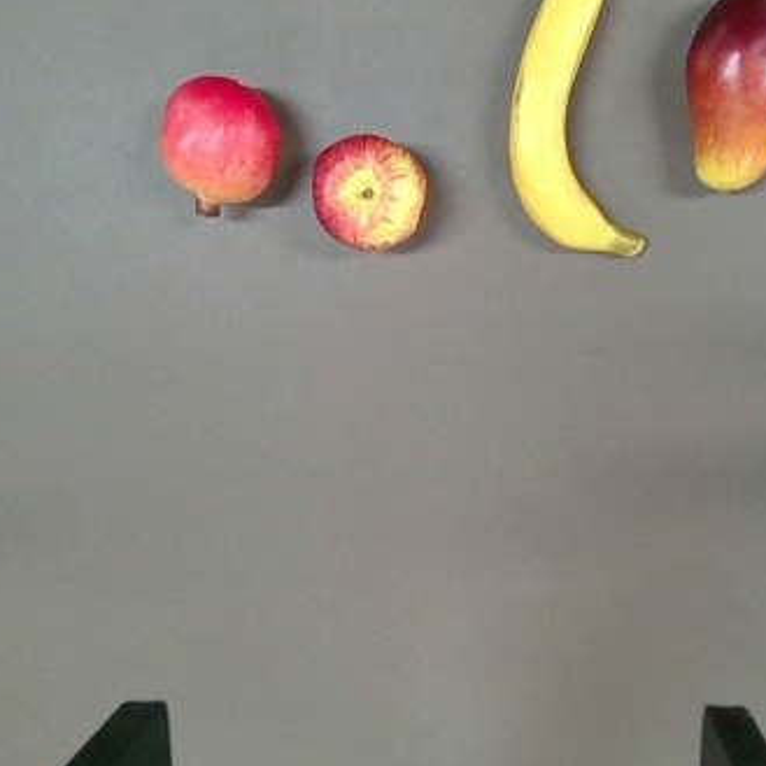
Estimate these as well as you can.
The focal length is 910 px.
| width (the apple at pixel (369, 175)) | 7.1 cm |
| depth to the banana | 58.2 cm |
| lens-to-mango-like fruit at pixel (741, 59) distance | 53.5 cm |
